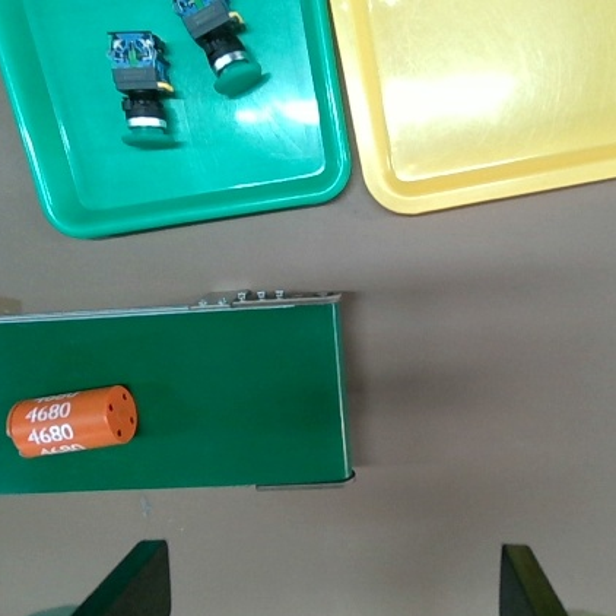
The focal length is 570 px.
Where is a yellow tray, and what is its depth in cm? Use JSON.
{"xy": [495, 98], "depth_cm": 44.3}
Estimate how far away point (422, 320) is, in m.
0.498
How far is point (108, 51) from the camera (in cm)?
41.4
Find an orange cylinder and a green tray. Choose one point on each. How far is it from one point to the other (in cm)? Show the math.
Orange cylinder: pixel (89, 419), depth ≈ 42.2 cm
Green tray: pixel (264, 149), depth ≈ 45.9 cm
Difference in the image plane ≈ 24.9 cm
Depth difference = 45.9 − 42.2 = 3.7 cm
Distance = √(difference in the image plane² + depth difference²) = √(24.9² + 3.7²) = 25.2 cm
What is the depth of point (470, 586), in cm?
57.8
